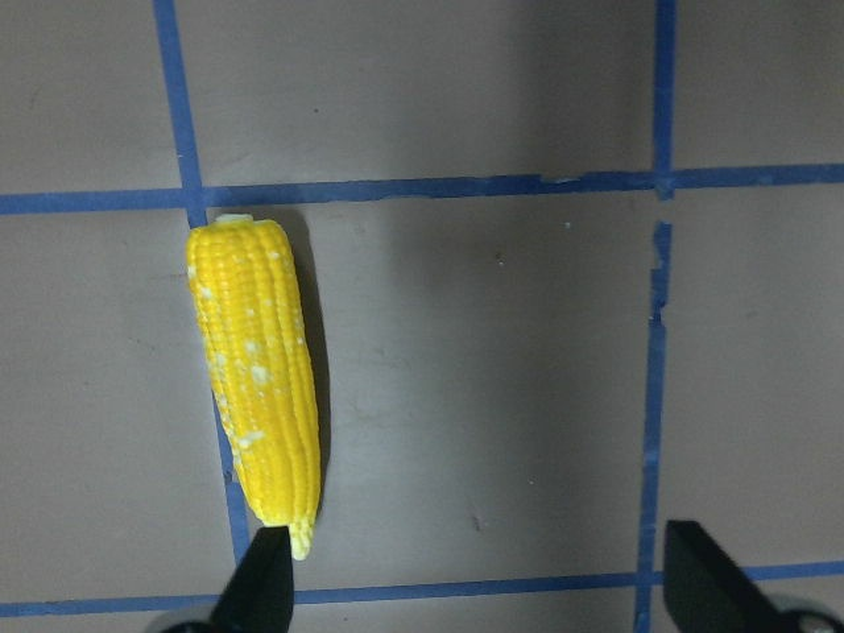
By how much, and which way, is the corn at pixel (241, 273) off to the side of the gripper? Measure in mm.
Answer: Roughly 95 mm left for the corn at pixel (241, 273).
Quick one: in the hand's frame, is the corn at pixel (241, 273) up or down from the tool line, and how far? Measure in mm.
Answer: For the arm to point straight at the corn at pixel (241, 273), its up/down shift in the gripper's frame is 65 mm up.
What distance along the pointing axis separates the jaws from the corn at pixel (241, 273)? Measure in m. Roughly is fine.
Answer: About 0.12 m, forward only.
